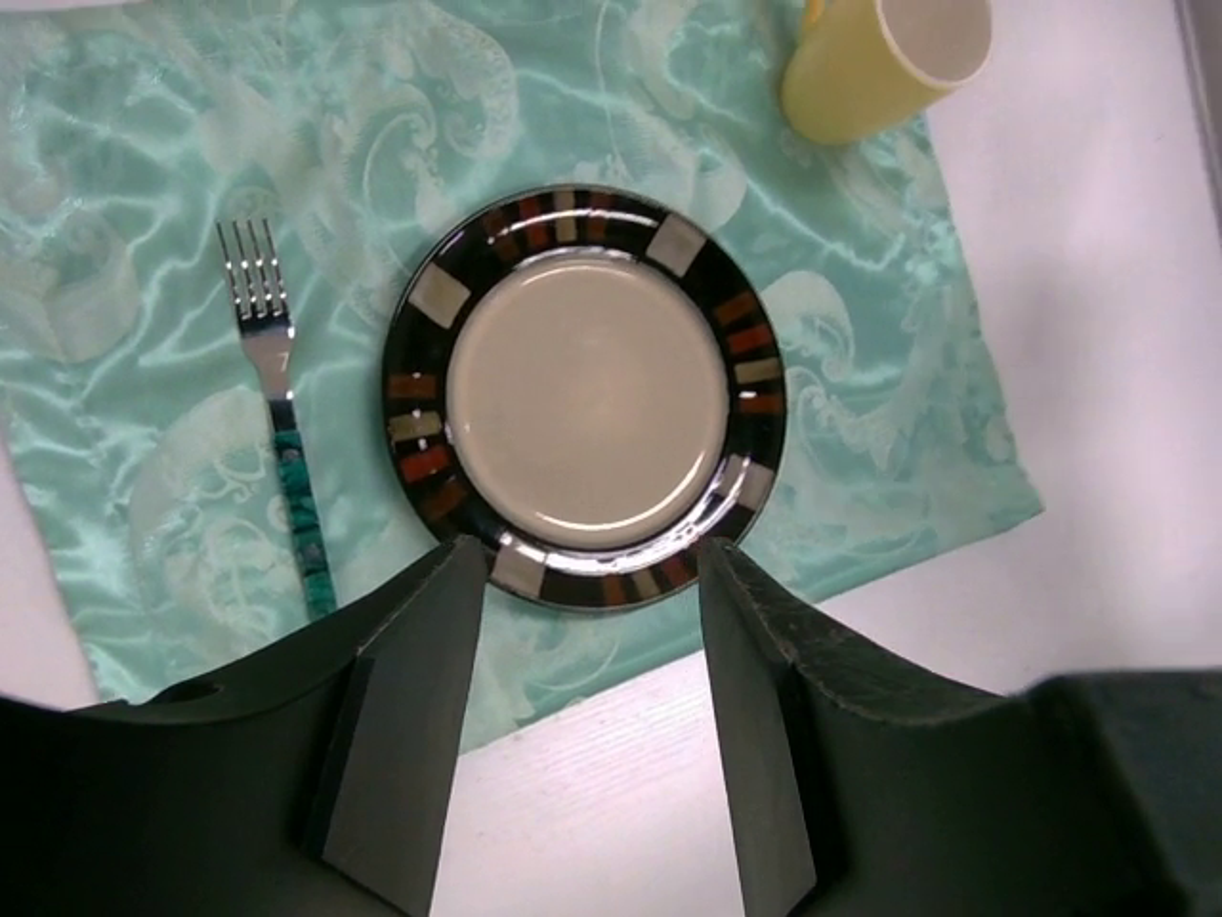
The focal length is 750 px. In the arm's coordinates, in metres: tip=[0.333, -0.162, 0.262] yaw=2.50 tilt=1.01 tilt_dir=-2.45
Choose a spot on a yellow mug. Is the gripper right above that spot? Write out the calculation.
Yellow mug: pixel (875, 62)
Spot straight below the gripper: (437, 536)
Gap right in the image ≈ 0.206 m
Gap up in the image ≈ 0.244 m
Image right, in the arm's axes = (cos(yaw), sin(yaw)) = (cos(2.50), sin(2.50)) = (-0.801, 0.598)
Image up, in the arm's axes = (-sin(yaw), cos(yaw)) = (-0.598, -0.801)
Move = gap right × image right + gap up × image up = 0.206 × (-0.801, 0.598) + 0.244 × (-0.598, -0.801) = (-0.311, -0.072) m
Target = tip + move = (0.333, -0.162) + (-0.311, -0.072) = (0.022, -0.234) m
Distance to move = √((-0.311)² + (-0.072)²) = 0.319 m
Lined up (within 0.02 m)? 0.319 ≥ 0.02, so no
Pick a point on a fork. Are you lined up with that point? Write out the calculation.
Fork: pixel (256, 281)
Spot straight below the gripper: (437, 536)
Gap right in the image ≈ -0.088 m
Gap up in the image ≈ 0.121 m
Image right, in the arm's axes = (cos(yaw), sin(yaw)) = (cos(2.50), sin(2.50)) = (-0.801, 0.598)
Image up, in the arm's axes = (-sin(yaw), cos(yaw)) = (-0.598, -0.801)
Move = gap right × image right + gap up × image up = -0.088 × (-0.801, 0.598) + 0.121 × (-0.598, -0.801) = (-0.002, -0.150) m
Target = tip + move = (0.333, -0.162) + (-0.002, -0.150) = (0.331, -0.312) m
Distance to move = √((-0.002)² + (-0.150)²) = 0.150 m
Lined up (within 0.02 m)? 0.150 ≥ 0.02, so no
